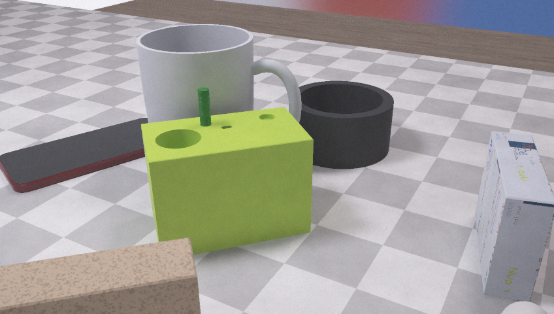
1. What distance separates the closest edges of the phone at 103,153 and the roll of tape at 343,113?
Approx. 0.105m
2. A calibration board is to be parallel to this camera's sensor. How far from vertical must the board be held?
Approx. 27 degrees
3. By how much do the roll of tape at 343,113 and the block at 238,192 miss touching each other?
Approx. 0.052m
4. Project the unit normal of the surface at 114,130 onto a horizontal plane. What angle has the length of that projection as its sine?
Approx. 0 degrees
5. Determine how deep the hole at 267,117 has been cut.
Approx. 0.004m
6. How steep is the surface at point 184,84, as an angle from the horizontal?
Approx. 89 degrees
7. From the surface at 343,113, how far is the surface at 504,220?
Approx. 0.253m
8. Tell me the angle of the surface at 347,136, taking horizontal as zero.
Approx. 90 degrees
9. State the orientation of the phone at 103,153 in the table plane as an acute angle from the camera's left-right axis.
Approx. 38 degrees
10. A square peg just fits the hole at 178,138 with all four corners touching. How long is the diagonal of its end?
Approx. 0.030m
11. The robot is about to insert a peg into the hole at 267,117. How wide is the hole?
Approx. 0.011m
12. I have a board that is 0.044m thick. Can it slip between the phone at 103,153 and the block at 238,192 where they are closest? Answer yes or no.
Yes
